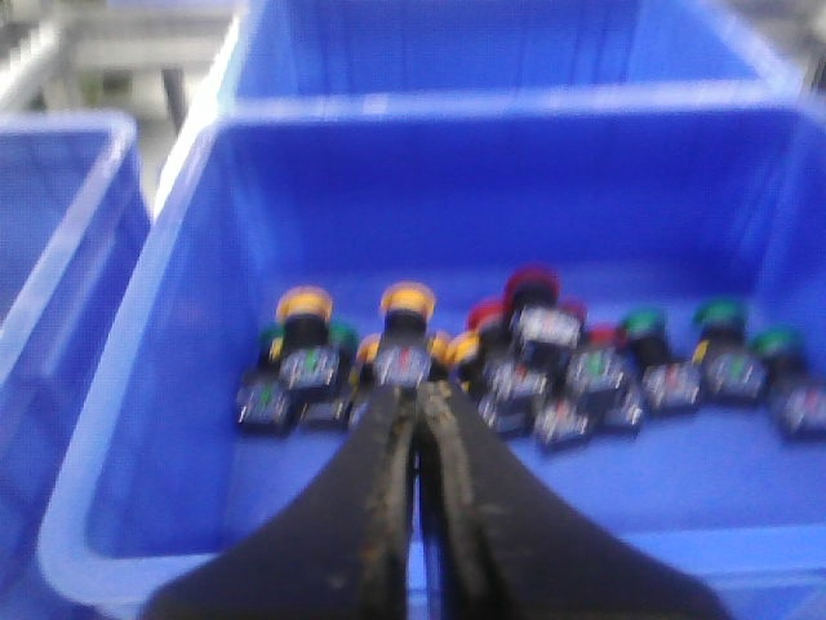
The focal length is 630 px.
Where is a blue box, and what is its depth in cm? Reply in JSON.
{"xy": [349, 52], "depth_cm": 73.0}
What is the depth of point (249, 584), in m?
0.06
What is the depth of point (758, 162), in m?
0.47
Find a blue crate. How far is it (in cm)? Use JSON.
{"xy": [72, 212], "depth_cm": 35.8}
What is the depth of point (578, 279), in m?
0.53
